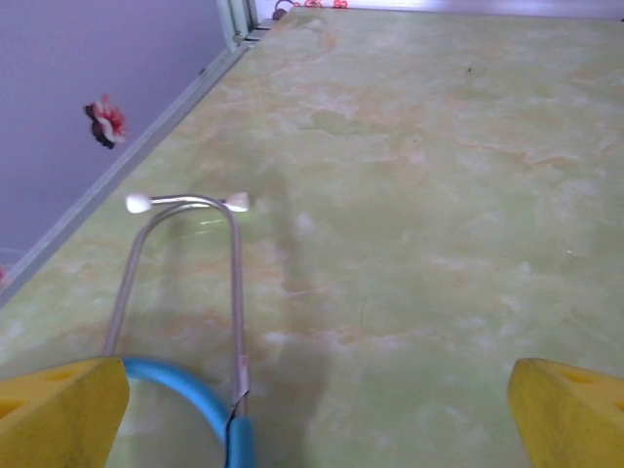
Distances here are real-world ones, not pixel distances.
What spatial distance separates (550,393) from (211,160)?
23.5 centimetres

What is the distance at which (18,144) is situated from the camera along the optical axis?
26.2cm

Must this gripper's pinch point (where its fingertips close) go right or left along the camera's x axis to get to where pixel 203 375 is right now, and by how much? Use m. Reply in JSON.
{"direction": "left", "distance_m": 0.048}

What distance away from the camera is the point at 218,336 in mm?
176

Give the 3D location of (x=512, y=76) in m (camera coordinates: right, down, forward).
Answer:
(0.160, -0.125, 0.303)

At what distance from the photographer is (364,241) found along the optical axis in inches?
8.10

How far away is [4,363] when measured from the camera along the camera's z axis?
6.89 inches

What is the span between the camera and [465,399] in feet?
0.491

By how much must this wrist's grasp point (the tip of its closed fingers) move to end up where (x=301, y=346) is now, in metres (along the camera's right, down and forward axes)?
(-0.006, 0.020, 0.075)

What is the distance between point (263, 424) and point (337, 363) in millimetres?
38

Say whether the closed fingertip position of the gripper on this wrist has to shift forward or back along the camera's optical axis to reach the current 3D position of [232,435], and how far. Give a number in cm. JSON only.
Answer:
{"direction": "forward", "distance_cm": 4.0}

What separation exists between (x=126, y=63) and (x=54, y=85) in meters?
0.075

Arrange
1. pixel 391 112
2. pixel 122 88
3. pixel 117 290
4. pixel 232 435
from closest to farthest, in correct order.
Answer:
1. pixel 232 435
2. pixel 117 290
3. pixel 391 112
4. pixel 122 88

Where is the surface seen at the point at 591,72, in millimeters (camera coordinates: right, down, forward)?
(219, -126, 297)

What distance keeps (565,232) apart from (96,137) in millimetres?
347

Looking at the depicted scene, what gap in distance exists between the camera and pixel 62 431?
0.073 m

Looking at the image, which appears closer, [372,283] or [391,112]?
[372,283]

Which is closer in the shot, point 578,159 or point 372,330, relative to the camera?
point 372,330

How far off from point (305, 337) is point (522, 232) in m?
0.126

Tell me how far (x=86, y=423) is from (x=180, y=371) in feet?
0.270

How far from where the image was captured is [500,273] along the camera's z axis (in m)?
0.186

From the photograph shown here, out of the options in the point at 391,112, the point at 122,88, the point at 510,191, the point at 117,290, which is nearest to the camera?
the point at 117,290

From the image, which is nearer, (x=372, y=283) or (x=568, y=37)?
(x=372, y=283)

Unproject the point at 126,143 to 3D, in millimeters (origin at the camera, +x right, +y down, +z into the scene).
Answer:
(-170, -82, 348)

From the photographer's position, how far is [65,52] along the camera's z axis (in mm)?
281

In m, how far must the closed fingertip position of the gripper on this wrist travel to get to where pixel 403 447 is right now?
0.075

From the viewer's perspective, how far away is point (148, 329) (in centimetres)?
18.0
